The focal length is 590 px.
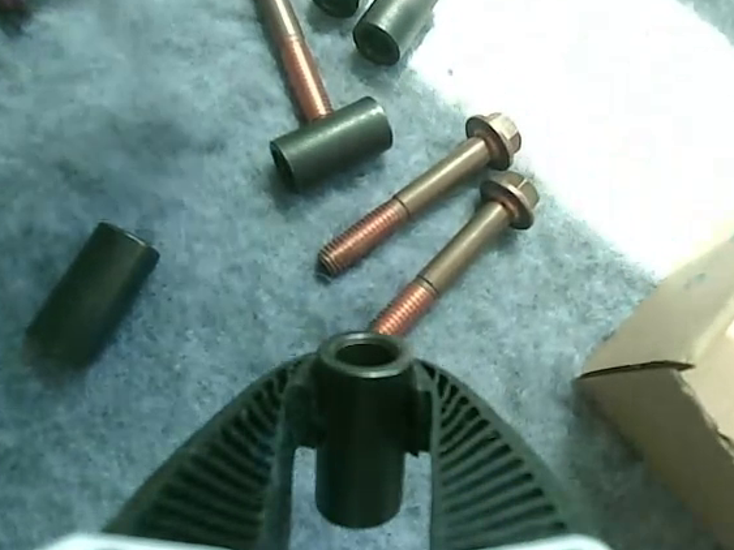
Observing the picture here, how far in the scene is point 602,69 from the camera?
0.21m

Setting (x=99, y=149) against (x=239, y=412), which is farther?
(x=99, y=149)

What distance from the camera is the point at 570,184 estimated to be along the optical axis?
197mm

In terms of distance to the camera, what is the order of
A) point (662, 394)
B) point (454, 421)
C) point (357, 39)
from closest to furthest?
point (454, 421) < point (662, 394) < point (357, 39)

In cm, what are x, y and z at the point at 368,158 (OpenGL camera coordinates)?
(0.0, 3.6, -18.1)

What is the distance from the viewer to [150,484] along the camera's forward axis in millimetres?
88

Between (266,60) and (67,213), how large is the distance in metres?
0.08

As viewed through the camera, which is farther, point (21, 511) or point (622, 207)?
point (622, 207)

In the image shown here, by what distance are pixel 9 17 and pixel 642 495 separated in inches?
9.44

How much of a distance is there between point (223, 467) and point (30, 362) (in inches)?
3.76

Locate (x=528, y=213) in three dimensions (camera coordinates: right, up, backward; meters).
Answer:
(0.049, 0.019, -0.176)

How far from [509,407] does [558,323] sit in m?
0.03

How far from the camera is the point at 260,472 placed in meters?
0.09

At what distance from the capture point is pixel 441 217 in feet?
0.61

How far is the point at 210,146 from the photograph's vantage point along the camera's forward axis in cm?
18.2

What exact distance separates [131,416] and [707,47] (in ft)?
0.78

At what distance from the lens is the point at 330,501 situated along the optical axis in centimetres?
12.1

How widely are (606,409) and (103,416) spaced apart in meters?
0.14

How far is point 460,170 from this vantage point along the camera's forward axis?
0.595 feet

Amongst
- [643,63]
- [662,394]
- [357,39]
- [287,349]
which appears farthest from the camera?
[643,63]

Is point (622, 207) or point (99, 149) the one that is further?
point (622, 207)

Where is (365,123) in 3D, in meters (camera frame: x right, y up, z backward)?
(0.000, 0.045, -0.175)

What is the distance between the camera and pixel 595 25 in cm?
21.5
